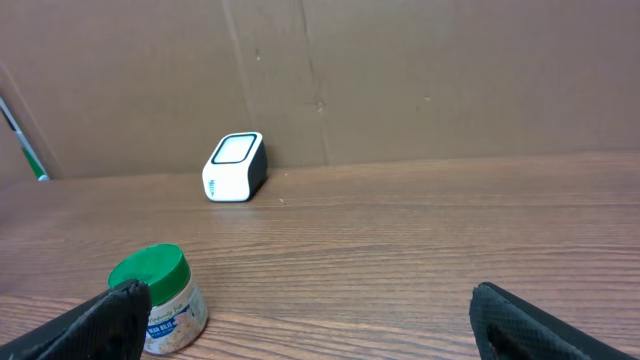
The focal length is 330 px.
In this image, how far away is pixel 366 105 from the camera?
0.59 m

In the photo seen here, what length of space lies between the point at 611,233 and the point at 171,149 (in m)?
0.79

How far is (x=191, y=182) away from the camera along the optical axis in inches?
27.21

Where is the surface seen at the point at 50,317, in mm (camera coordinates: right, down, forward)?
(-315, 164, 380)

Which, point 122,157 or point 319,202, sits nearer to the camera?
point 319,202

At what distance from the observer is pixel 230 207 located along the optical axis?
0.56 m

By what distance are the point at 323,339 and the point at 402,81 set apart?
432 mm

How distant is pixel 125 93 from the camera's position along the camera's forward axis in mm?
718

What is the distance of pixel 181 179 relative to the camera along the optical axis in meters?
0.72

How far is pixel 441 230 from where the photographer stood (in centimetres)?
41.1

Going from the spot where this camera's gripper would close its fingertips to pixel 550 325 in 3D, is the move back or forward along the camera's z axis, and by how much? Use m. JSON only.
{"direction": "back", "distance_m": 0.027}

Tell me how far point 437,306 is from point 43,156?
107.1cm

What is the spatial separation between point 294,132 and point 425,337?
0.46m

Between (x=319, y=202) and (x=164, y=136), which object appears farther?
(x=164, y=136)

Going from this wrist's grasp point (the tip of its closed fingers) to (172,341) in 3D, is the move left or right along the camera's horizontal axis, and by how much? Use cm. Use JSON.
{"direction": "left", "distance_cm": 13.5}

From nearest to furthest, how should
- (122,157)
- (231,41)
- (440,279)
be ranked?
(440,279) → (231,41) → (122,157)

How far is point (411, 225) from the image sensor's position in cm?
43.0

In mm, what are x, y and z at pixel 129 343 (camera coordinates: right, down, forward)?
(-51, 44, 87)

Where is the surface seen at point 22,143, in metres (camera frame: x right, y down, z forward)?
(-0.850, -0.102, 0.927)

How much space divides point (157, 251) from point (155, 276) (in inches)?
1.51

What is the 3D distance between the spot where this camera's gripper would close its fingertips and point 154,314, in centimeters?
24.9

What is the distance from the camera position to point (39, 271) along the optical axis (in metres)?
0.47

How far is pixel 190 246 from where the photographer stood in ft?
1.54

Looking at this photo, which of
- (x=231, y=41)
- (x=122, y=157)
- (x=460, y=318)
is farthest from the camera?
(x=122, y=157)

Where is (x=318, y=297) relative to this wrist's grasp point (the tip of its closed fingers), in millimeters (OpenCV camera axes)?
(2, 91, 248)

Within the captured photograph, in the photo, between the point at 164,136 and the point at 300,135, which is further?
the point at 164,136

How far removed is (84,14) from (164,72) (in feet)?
0.65
